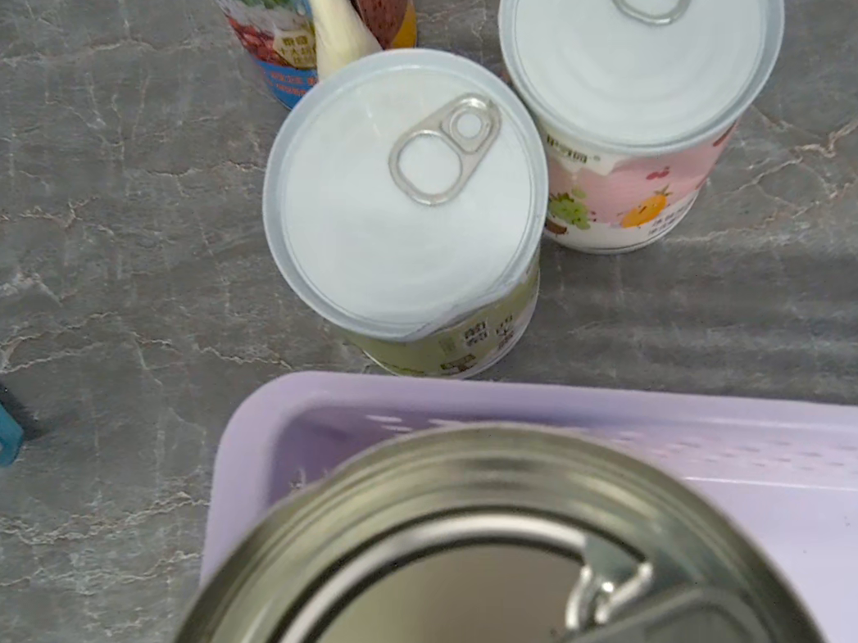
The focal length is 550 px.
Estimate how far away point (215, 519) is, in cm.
11.4
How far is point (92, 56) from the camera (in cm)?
22.5
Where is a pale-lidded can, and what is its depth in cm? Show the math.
Pixel: (643, 4)
Edge pixels: (515, 84), (763, 84)
Size in the image = 763 − 515 = 248 px
Real size ≈ 6.5 cm
Depth = focal length × real size / size in the image = 550 × 6.5 / 248 = 14.4 cm
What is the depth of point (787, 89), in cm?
20.8
